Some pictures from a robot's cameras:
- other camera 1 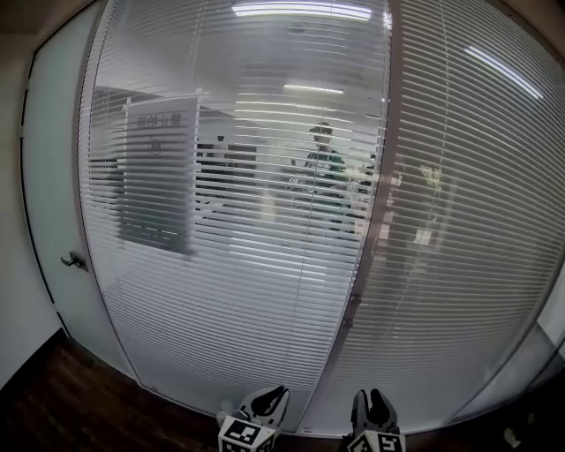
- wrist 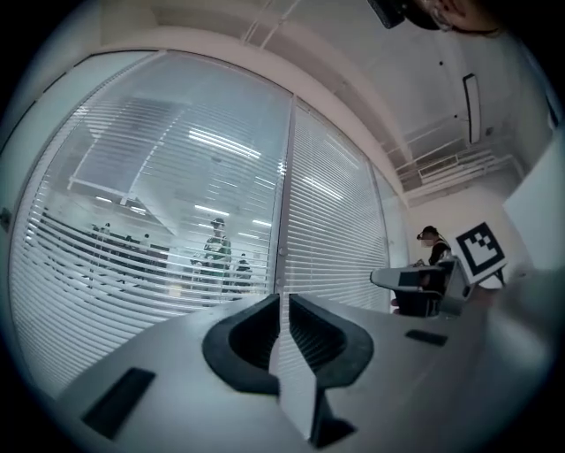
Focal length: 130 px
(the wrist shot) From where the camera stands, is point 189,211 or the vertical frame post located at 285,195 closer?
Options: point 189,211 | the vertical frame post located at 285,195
point 189,211
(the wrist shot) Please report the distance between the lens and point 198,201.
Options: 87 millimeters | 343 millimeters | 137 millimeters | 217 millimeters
343 millimeters
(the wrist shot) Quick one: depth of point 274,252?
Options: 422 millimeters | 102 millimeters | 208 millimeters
422 millimeters
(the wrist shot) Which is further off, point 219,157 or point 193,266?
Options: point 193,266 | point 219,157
point 219,157
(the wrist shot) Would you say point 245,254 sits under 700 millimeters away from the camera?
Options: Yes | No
Yes
